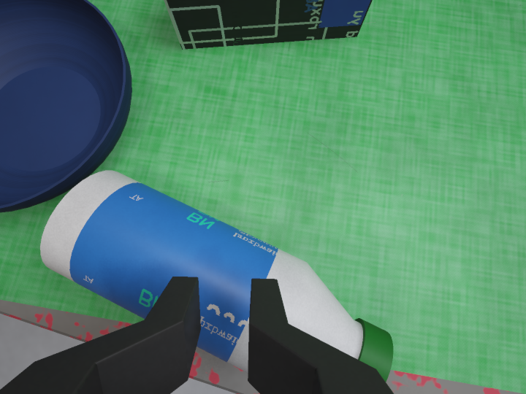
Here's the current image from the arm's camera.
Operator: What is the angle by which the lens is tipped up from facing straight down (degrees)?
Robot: approx. 13°
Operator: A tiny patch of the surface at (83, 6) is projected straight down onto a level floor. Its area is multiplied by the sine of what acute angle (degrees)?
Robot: approx. 7°
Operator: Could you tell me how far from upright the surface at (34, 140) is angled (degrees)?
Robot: approx. 90°
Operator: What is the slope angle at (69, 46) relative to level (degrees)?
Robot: approx. 32°
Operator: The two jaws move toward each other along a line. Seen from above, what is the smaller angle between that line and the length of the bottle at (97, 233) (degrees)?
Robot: approx. 24°
